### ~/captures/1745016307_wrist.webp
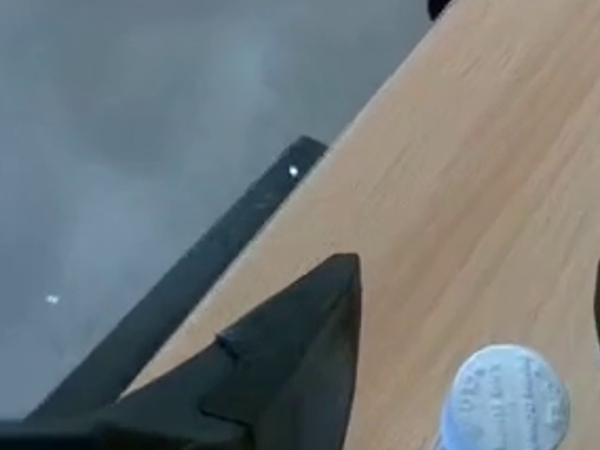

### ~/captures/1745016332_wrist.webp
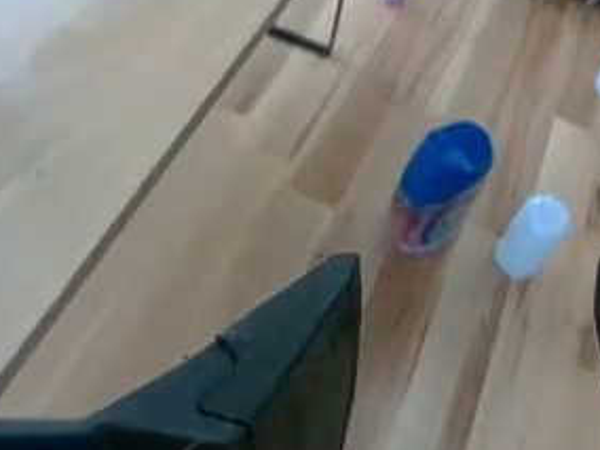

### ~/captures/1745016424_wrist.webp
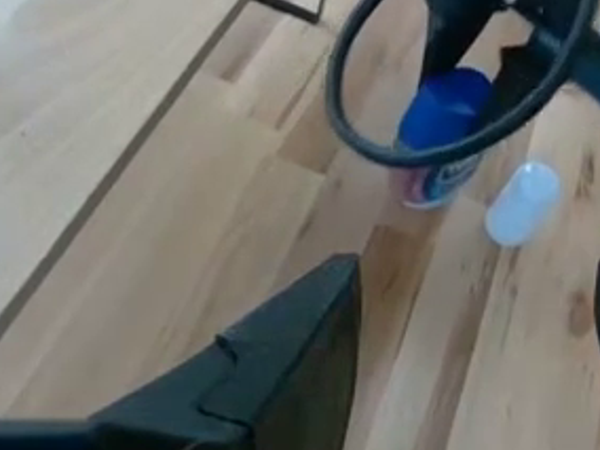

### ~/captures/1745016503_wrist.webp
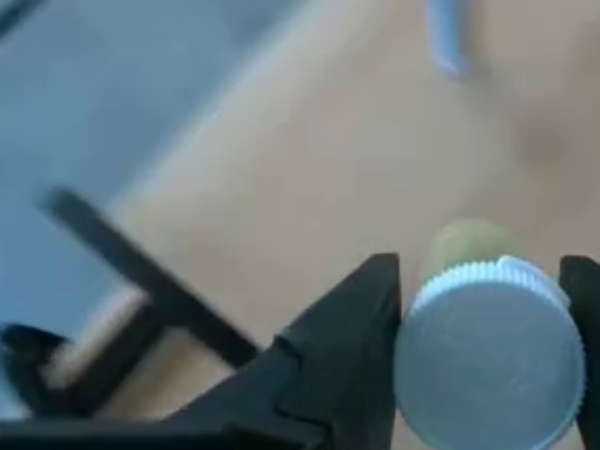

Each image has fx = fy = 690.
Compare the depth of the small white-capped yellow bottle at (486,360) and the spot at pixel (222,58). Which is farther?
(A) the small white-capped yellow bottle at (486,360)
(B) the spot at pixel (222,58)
(B)
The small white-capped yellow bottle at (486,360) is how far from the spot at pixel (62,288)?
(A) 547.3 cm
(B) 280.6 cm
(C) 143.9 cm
(C)
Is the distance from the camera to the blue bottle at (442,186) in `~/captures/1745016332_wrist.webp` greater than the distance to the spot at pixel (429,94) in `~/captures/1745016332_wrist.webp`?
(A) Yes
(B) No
(B)
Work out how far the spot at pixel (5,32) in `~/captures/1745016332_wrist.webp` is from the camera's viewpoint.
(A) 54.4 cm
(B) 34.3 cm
(B)
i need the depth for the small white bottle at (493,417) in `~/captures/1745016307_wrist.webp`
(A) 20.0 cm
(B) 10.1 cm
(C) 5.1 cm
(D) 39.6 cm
(B)
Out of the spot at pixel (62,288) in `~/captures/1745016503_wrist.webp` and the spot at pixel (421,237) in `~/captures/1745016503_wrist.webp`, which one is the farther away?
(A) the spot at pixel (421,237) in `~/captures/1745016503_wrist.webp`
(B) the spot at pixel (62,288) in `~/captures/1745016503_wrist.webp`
(B)
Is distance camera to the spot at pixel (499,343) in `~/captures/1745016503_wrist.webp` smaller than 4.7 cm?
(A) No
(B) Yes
(A)
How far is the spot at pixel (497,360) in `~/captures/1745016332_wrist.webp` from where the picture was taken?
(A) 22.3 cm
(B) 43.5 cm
(B)
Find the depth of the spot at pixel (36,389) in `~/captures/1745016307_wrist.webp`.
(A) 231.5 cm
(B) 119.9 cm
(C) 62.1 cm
(B)
